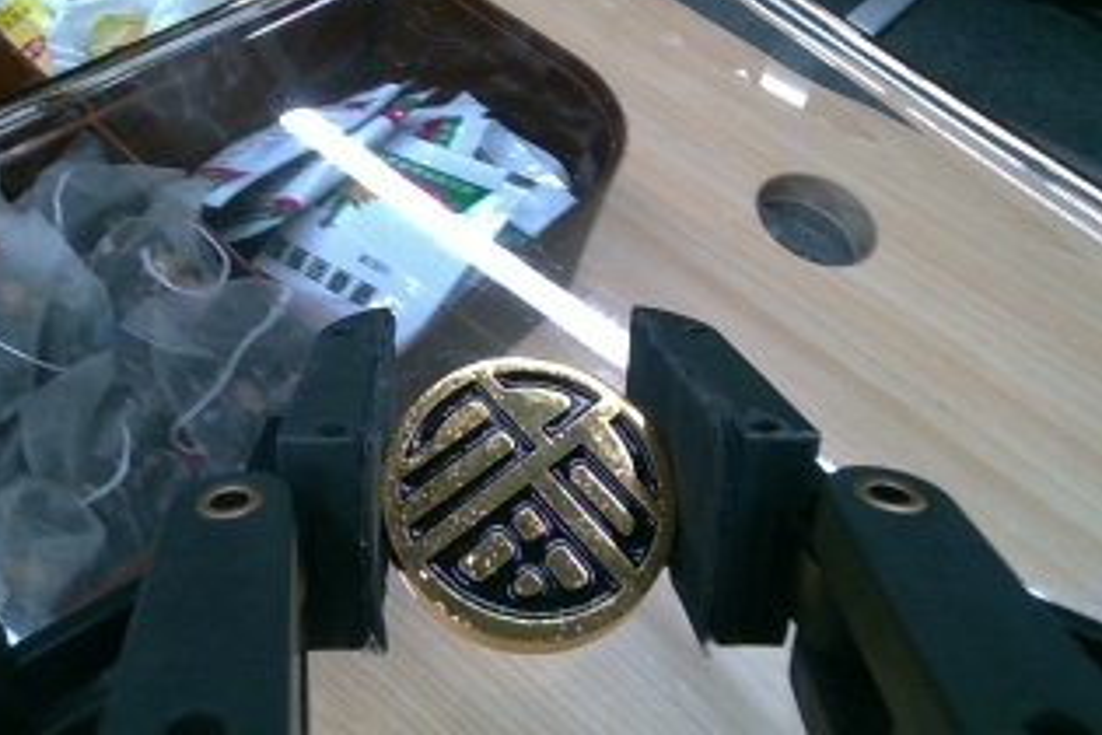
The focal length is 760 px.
**Quick check: width of the gold medallion at x=526, y=481?**
3.2 centimeters

